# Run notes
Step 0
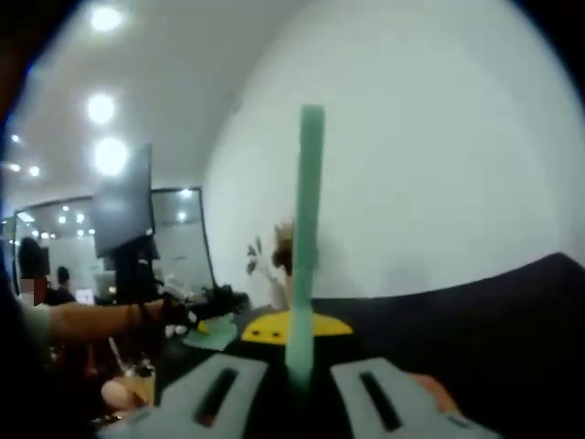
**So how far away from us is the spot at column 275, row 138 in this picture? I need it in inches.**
The spot at column 275, row 138 has a depth from the camera of 38.6 in.

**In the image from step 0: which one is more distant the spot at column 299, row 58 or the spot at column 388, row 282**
Between the spot at column 299, row 58 and the spot at column 388, row 282, the one lying at greater depth is the spot at column 299, row 58.

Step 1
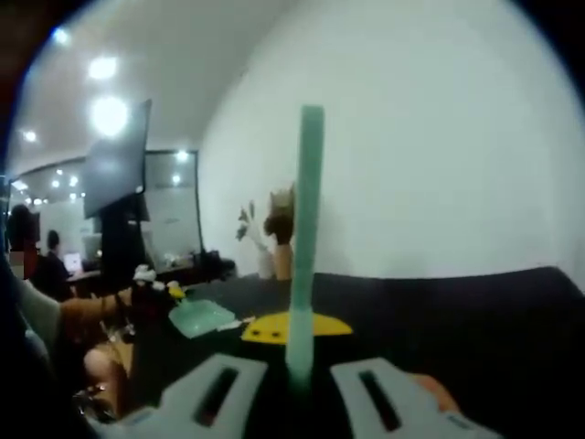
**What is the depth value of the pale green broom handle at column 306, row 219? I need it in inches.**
Looking through the camera, the pale green broom handle at column 306, row 219 is about 2.9 in away.

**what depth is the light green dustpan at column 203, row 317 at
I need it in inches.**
The camera depth at the light green dustpan at column 203, row 317 is 15.7 in.

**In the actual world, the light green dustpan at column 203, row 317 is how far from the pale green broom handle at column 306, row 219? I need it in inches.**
The distance of the light green dustpan at column 203, row 317 from the pale green broom handle at column 306, row 219 is about 18.8 in.

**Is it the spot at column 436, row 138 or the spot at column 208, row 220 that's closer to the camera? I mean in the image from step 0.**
Of the spot at column 208, row 220 and the spot at column 436, row 138, the one nearer the lens is the spot at column 436, row 138.

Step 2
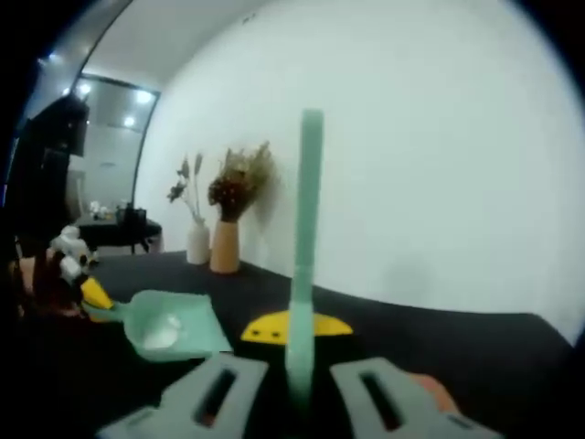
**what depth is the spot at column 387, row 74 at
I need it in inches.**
The spot at column 387, row 74 appears at a camera distance of 15.3 in.

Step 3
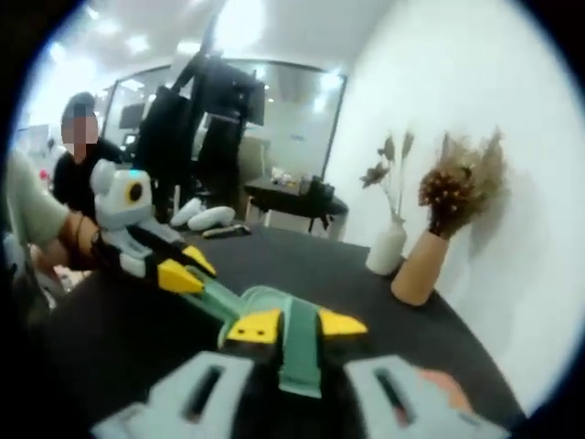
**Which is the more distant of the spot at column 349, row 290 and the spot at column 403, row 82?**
Between the spot at column 349, row 290 and the spot at column 403, row 82, the more distant from the lens is the spot at column 403, row 82.

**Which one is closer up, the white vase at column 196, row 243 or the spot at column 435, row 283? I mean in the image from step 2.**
Of the white vase at column 196, row 243 and the spot at column 435, row 283, the one in front from the camera's view is the spot at column 435, row 283.

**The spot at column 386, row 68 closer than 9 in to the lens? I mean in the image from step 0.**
no

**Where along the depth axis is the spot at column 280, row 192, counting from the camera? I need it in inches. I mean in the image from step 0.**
The camera sees the spot at column 280, row 192 at a depth of 38.7 in.

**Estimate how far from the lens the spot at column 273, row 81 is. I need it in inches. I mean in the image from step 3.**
From where the picture was taken, the spot at column 273, row 81 is about 79.4 in away.

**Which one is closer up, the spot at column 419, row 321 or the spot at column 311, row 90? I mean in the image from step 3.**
Looking at the spot at column 419, row 321 and the spot at column 311, row 90, what sits nearer the lens is the spot at column 419, row 321.

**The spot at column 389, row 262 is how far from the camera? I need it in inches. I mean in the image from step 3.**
From the lens, the spot at column 389, row 262 is about 15.7 in away.

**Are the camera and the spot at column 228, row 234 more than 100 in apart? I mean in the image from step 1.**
no

